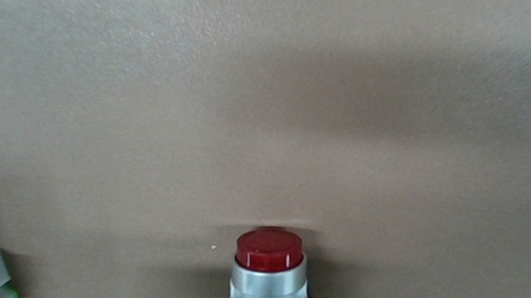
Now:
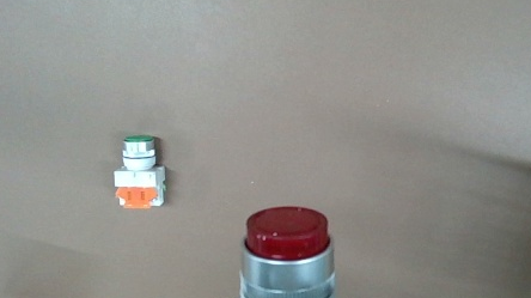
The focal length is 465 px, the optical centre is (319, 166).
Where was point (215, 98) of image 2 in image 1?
[72, 57]
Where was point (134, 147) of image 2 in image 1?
out of view
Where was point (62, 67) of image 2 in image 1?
out of view
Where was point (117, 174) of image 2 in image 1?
out of view
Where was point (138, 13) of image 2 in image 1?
out of view
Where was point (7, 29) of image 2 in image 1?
out of view
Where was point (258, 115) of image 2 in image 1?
[192, 78]
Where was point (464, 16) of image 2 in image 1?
out of view
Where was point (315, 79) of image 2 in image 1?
out of view
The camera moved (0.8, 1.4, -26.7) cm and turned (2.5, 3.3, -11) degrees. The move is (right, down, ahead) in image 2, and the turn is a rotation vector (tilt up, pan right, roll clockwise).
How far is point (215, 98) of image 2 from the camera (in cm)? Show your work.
In image 1: (72, 57)
Lens distortion: small
Without the rotation = (72, 57) rotated by (-2.5, -3.3, 11) degrees = (64, 27)
Disparity in x = 64 - 215 = -151 px
Pixels from centre = 64 - 319 = -255 px
Depth = (focal length × move right - pixels from centre × move ahead) / disparity = (465 × 0.8 - (-255) × (-26.7)) / (-151) = (372 - 6808.5) / (-151) = -6436.5 / (-151) = 42.6 cm
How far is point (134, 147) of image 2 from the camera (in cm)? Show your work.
In image 1: out of view, so can't triangulate
Estimated depth ≈ 40.7 cm
